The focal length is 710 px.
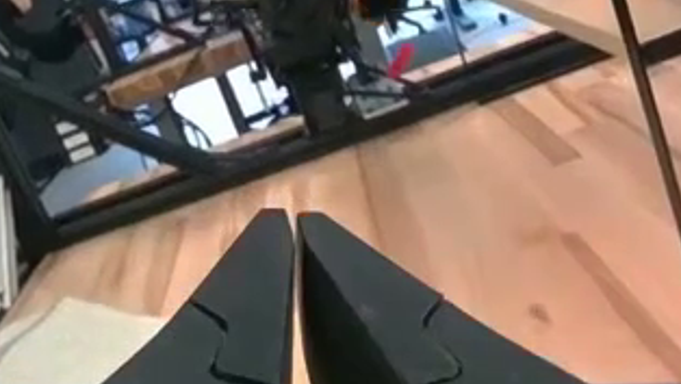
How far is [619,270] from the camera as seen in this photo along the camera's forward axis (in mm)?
430

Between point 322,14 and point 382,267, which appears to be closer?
point 382,267

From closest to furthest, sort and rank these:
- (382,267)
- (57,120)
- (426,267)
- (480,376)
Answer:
(480,376)
(382,267)
(426,267)
(57,120)

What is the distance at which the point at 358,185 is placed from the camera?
660 millimetres

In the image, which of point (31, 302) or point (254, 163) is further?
point (254, 163)

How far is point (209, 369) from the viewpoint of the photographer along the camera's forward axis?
0.201 feet

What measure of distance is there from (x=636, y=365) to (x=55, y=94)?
1.987 feet

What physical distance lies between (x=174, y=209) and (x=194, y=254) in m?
0.143

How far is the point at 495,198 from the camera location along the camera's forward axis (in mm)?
549

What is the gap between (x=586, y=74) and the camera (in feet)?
2.330

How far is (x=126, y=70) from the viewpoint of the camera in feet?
6.119

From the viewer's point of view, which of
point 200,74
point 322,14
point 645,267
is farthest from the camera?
point 200,74

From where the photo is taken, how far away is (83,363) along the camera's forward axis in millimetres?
492

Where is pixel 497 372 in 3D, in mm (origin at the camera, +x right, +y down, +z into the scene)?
(13, 16, 66)

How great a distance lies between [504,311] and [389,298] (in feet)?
1.192

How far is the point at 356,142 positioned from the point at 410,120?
0.061m

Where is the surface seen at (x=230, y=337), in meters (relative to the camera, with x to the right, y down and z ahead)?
(-0.010, 0.013, 0.067)

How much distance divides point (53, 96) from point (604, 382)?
59.7 cm

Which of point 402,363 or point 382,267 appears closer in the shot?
point 402,363

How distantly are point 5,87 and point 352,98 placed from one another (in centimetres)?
37.5

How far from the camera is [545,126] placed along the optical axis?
0.635 metres

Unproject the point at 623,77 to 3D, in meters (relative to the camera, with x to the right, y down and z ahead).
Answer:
(0.254, -0.107, 0.675)

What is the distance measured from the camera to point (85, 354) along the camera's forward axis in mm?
501
